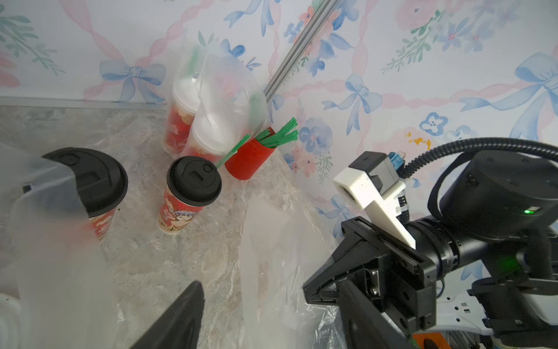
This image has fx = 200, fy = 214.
If a laser pointer's dot moved from the red printed cup seen at column 194, row 184 to the black-lidded cup seen at column 101, row 177 on a screen displaying this picture, would it travel right or left?
=> left
If this photo were flipped left to right, which half would the black-lidded cup seen at column 101, row 177 appear in, right or left?
=> right
Which of the green straw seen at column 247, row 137 or the black-lidded cup seen at column 101, row 177 could a straight wire from the camera reach using the shorter length?
=> the black-lidded cup
From the camera's view, is it false that the green straw is to the left of the gripper?
=> no
Using a camera frame where z increases straight out from the lens, is the z value of the green straw smaller than that of the black-lidded cup seen at column 101, row 177?
=> no
